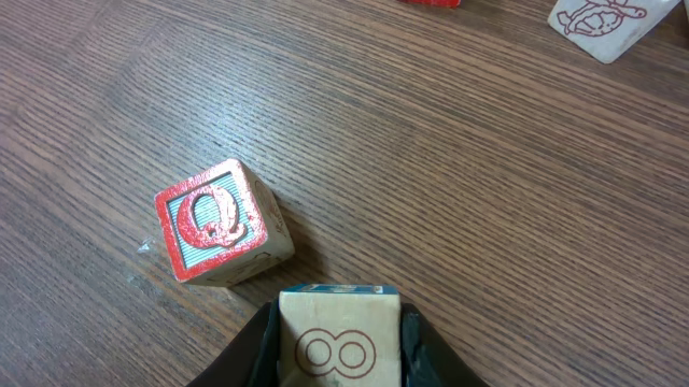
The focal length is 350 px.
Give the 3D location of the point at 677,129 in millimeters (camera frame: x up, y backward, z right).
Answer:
(22, -122, 118)

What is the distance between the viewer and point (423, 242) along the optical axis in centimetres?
12.2

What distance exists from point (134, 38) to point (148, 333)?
13.7 cm

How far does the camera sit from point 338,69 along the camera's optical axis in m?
0.15

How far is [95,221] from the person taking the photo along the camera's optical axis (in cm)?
14.2

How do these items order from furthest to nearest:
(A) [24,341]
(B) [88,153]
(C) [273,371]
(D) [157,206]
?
1. (B) [88,153]
2. (A) [24,341]
3. (D) [157,206]
4. (C) [273,371]

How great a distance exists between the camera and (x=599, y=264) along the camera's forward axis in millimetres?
112

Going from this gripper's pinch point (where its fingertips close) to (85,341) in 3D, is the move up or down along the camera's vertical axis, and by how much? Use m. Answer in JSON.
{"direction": "down", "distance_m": 0.020}

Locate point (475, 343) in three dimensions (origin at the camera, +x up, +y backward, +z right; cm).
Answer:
(-4.8, -11.0, 4.3)

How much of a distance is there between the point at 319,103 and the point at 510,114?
0.07 meters

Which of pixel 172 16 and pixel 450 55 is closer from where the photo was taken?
pixel 450 55

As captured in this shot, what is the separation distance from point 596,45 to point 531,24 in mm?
26

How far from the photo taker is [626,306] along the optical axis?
4.25 inches

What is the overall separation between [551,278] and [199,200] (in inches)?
4.51

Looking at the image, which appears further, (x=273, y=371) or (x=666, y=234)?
(x=666, y=234)

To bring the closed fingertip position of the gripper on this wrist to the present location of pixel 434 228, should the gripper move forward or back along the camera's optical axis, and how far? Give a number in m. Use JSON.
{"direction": "forward", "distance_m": 0.028}

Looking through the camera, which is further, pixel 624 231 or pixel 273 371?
pixel 624 231

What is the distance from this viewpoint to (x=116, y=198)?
14.3 centimetres

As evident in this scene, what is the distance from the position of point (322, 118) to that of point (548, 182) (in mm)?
87

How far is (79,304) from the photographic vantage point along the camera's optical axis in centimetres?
13.2

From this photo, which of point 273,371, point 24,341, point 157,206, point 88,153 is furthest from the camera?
point 88,153

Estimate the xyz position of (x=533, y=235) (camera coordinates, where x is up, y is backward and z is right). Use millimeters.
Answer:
(-15, -118, 65)

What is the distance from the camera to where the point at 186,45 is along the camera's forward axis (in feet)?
0.53

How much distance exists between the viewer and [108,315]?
12.9 cm

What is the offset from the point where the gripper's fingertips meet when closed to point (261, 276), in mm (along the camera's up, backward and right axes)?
(4, -31, -29)

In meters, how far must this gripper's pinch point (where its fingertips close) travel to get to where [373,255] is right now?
0.03

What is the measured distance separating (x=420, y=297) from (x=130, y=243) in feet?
0.37
